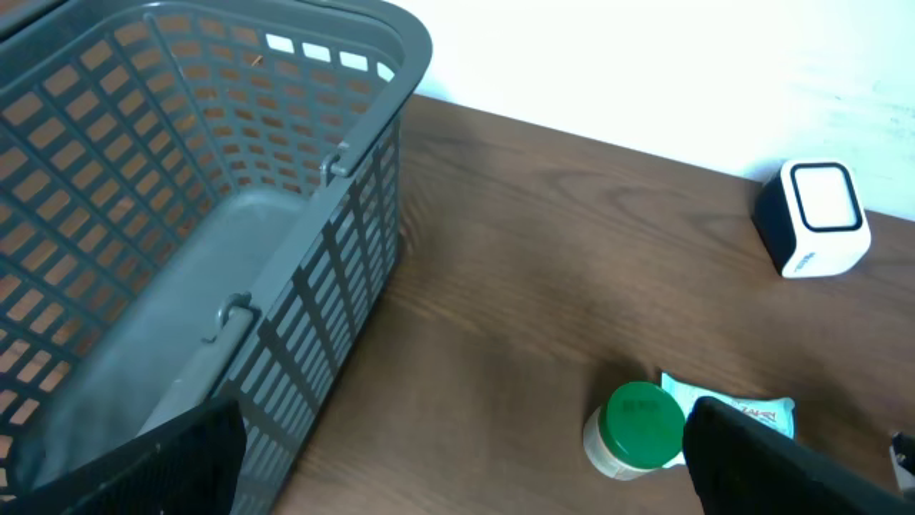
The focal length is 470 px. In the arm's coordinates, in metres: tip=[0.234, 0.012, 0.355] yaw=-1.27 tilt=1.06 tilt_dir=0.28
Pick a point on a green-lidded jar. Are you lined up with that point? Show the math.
Green-lidded jar: at (634, 428)
Going straight down, the gripper lands: below the picture
Offset right in the picture ≈ 0.152 m
Offset up in the picture ≈ 0.072 m
Picture right, in the arm's axes = (cos(yaw), sin(yaw)) = (cos(-1.27), sin(-1.27)) = (0.296, -0.955)
Picture up, in the arm's axes = (-sin(yaw), cos(yaw)) = (0.955, 0.296)
Move = offset right × picture right + offset up × picture up = 0.152 × (0.296, -0.955) + 0.072 × (0.955, 0.296) = (0.114, -0.124) m
Goal = tip + move = (0.234, 0.012) + (0.114, -0.124) = (0.348, -0.112) m
Length of the move = √(0.114² + (-0.124)²) = 0.168 m
Lined up (within 0.02 m)? 0.168 ≥ 0.02, so no
